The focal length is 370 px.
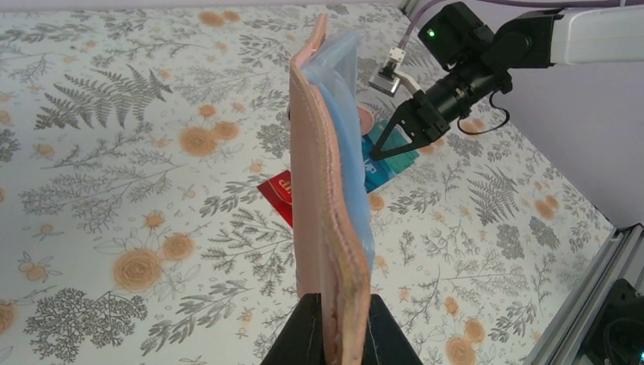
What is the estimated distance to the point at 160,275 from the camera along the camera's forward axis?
1.176ft

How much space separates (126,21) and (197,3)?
0.414ft

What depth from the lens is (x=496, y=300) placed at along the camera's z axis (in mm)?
489

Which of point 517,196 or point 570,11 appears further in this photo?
point 517,196

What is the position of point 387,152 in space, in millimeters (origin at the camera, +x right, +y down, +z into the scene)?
(91, -41, 516)

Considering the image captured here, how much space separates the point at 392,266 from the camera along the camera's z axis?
1.510 ft

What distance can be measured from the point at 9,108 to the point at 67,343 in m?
0.261

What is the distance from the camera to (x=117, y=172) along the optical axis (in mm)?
403

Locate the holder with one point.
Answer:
[326, 189]

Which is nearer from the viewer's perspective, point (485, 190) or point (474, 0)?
point (485, 190)

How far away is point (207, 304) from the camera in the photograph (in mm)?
359

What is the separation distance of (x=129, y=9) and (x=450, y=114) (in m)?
0.491

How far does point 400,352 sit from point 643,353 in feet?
2.193

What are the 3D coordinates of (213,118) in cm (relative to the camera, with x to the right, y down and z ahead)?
(-14.2, -8.4, 49.4)

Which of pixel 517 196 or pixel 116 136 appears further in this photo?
pixel 517 196

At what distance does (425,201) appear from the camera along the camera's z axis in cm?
54.9

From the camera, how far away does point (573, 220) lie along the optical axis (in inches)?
26.09

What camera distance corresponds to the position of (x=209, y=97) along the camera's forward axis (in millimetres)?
513
